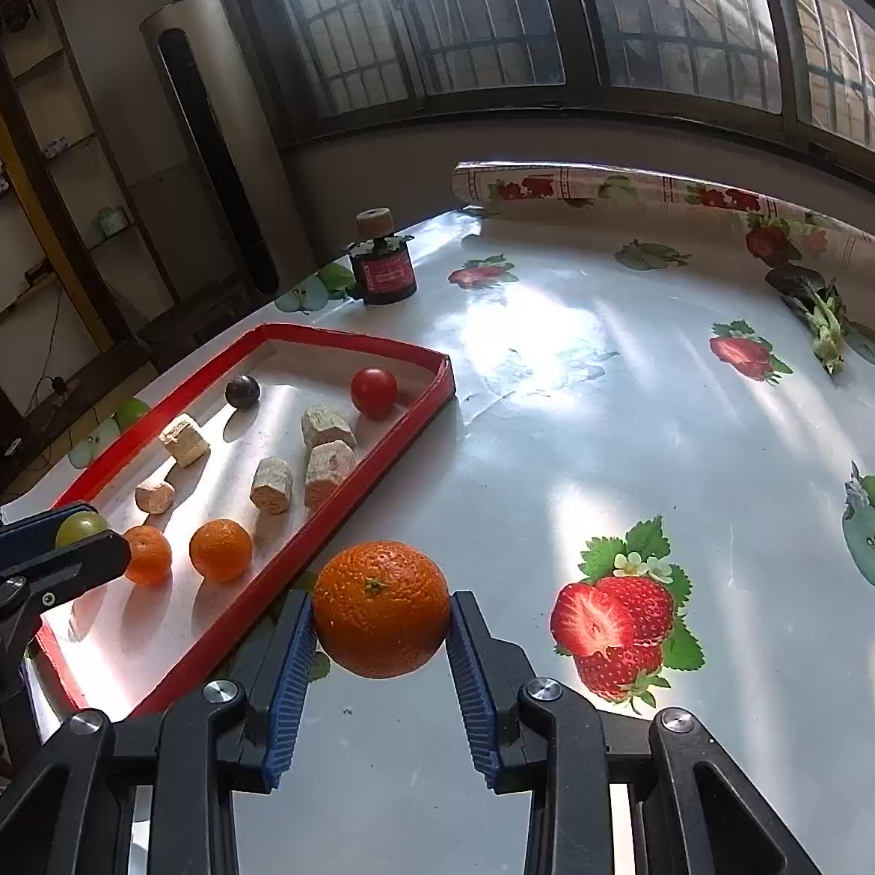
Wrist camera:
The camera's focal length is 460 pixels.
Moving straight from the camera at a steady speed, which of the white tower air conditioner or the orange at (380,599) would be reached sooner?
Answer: The orange.
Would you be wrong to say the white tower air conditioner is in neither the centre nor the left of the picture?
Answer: Yes.
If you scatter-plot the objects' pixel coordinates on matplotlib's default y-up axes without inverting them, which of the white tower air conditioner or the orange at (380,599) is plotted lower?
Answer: The white tower air conditioner.
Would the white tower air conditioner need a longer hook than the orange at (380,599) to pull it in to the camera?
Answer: Yes.
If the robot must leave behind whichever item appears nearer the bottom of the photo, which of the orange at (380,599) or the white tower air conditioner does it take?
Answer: The white tower air conditioner.
